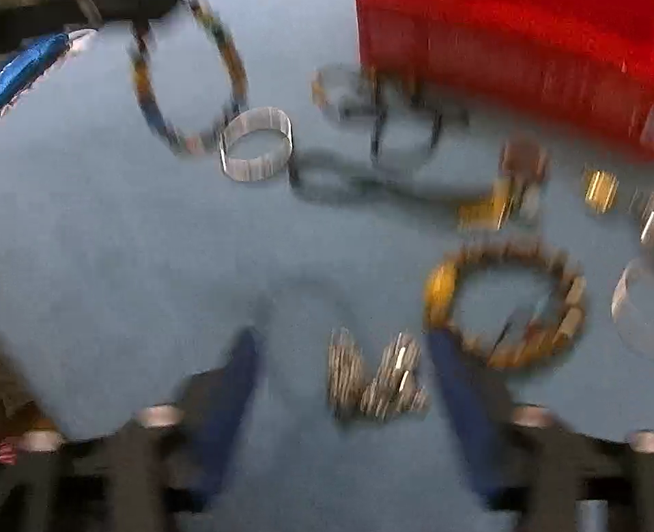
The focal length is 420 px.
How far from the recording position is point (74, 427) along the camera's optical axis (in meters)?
0.179

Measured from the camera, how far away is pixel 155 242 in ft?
0.754

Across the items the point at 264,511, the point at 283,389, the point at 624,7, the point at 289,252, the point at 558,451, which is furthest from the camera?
the point at 624,7

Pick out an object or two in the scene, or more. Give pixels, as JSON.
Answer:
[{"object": "silver chain", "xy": [376, 382]}]

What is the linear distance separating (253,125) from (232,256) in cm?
10.6

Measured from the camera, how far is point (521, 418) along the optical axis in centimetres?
7.7

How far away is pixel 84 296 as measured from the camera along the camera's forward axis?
0.716 ft

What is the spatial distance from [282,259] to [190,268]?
0.051 metres

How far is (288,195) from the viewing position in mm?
233

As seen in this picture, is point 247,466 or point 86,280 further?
point 86,280

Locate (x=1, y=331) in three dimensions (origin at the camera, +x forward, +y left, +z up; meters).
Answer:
(0.216, 0.218, -0.049)

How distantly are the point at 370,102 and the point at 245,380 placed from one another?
0.222 m

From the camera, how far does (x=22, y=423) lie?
7.23 inches

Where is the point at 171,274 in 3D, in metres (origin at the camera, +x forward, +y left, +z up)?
(0.216, 0.084, -0.005)

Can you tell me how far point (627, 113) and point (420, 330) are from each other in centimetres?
18.7

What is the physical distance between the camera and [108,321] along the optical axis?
20.7cm

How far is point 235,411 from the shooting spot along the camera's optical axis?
0.094 metres

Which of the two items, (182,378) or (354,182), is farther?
(354,182)
